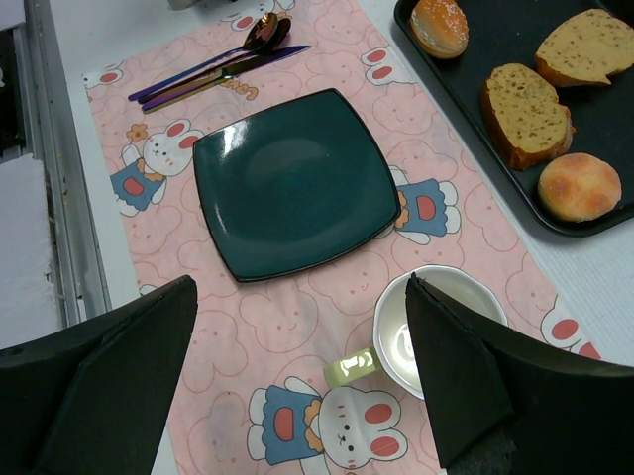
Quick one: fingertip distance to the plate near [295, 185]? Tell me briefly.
Distance from the fingertips to the plate near [295, 185]: 25.3 cm.
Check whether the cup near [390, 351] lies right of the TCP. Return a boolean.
true
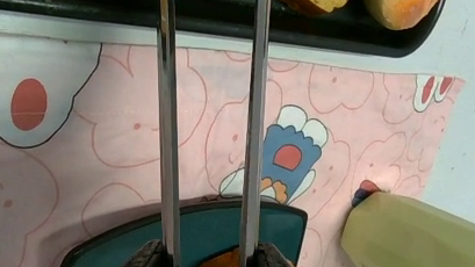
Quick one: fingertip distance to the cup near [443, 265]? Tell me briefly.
Distance from the fingertips to the cup near [443, 265]: 22.9 cm.
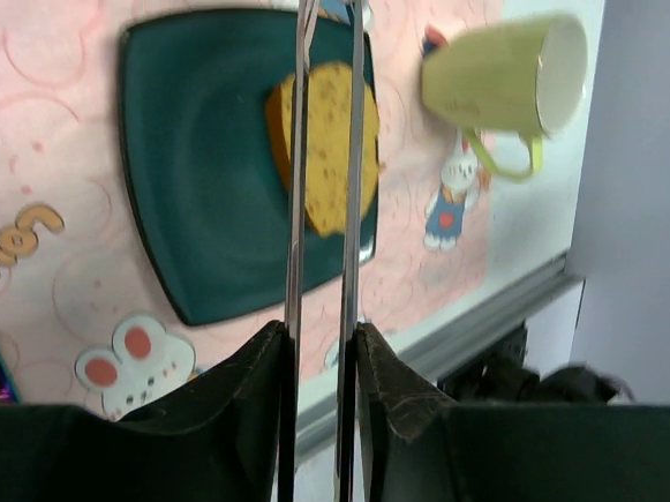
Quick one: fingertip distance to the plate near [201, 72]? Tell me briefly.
Distance from the fingertips to the plate near [201, 72]: 17.6 cm.
